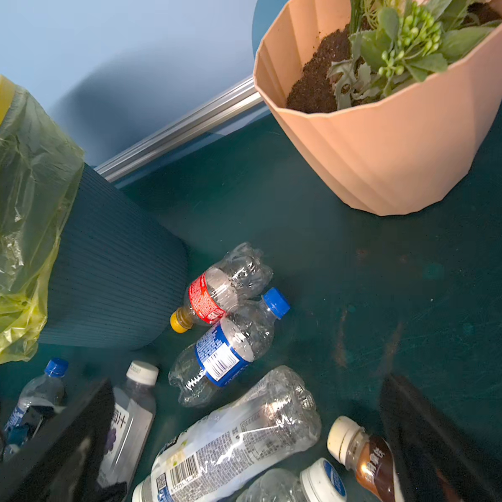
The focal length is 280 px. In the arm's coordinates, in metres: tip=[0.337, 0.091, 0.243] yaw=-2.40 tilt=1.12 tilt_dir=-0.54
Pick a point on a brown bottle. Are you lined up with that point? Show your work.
Brown bottle: pixel (362, 450)
Spot straight below the gripper: (364, 409)
Gap right in the picture ≈ -0.002 m
Gap up in the picture ≈ -0.026 m
Picture right, in the arm's axes = (cos(yaw), sin(yaw)) = (cos(-2.40), sin(-2.40)) = (-0.737, -0.675)
Picture up, in the arm's axes = (-sin(yaw), cos(yaw)) = (0.675, -0.737)
Move = gap right · picture right + gap up · picture up = -0.002 · (-0.737, -0.675) + (-0.026) · (0.675, -0.737) = (-0.016, 0.021) m
Goal = tip + move = (0.337, 0.091) + (-0.016, 0.021) = (0.321, 0.112) m
Distance to move = √((-0.016)² + 0.021²) = 0.026 m
Lined up (within 0.02 m)? 0.026 ≥ 0.02, so no
